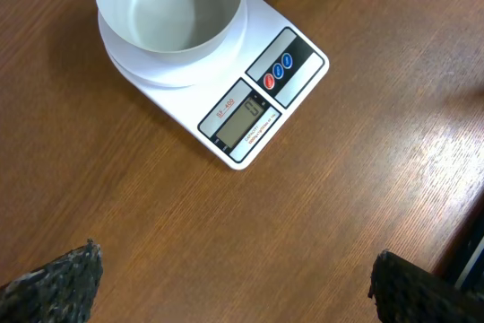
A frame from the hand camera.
The gap from the gripper tips to the scale at (232, 94) is around 217 mm.
